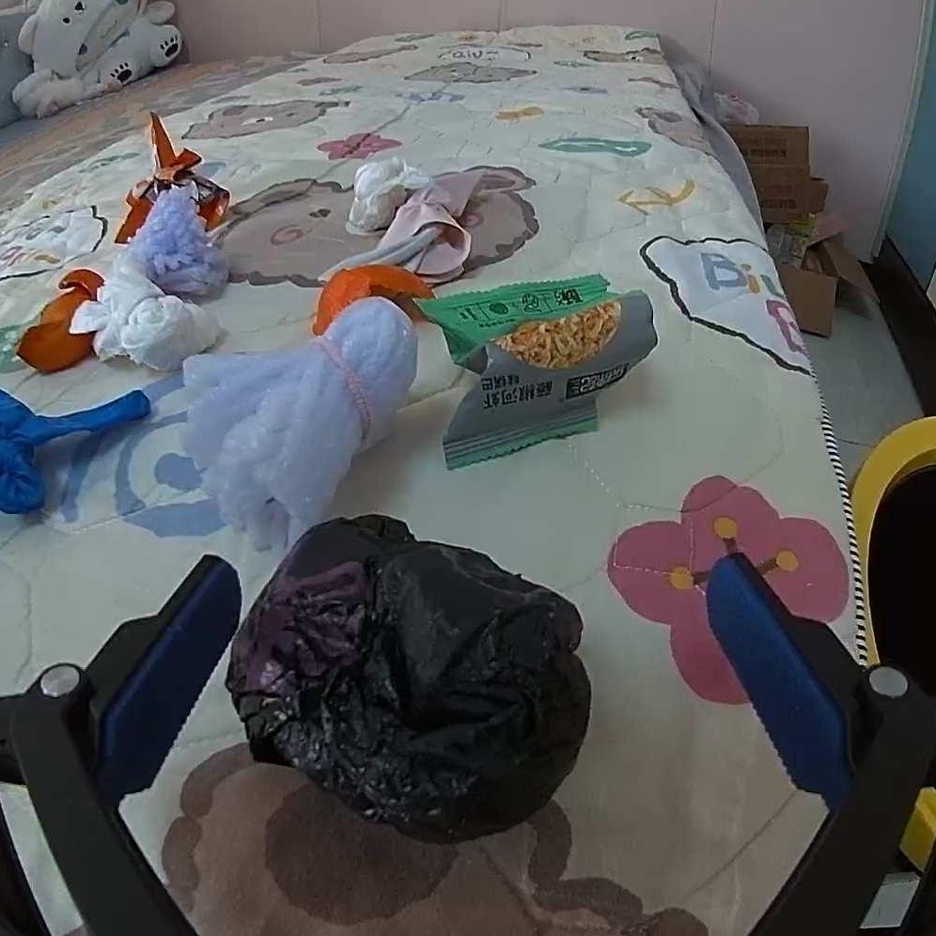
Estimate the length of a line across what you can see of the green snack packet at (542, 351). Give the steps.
Real size ≈ 5.9 cm
Opposite edges: (530, 284), (558, 437)
Size in the image = sqrt((558 - 530)^2 + (437 - 284)^2) = 156 px
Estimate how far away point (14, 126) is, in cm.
134.5
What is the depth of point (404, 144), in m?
0.535
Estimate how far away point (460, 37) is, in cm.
136.5
